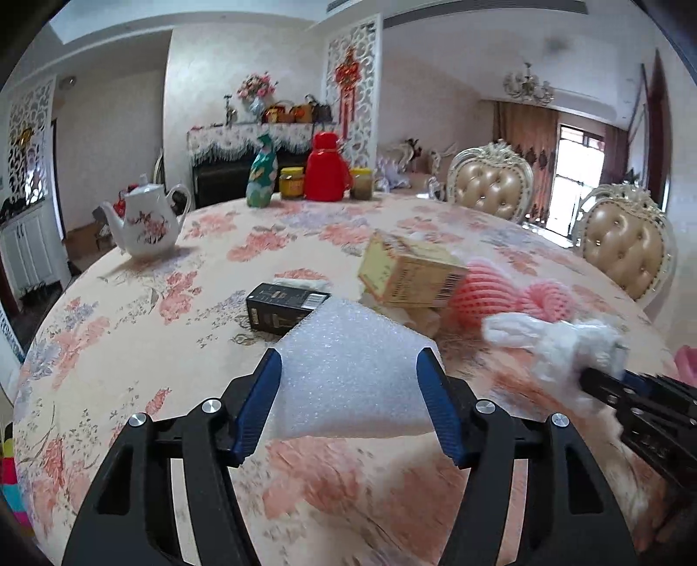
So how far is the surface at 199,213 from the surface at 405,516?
896mm
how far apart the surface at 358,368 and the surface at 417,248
158mm
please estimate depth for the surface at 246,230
578mm
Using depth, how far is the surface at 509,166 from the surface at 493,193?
193mm
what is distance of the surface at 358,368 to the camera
119mm
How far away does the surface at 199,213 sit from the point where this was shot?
740mm
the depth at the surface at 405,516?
119mm
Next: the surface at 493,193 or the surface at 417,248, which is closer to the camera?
the surface at 417,248
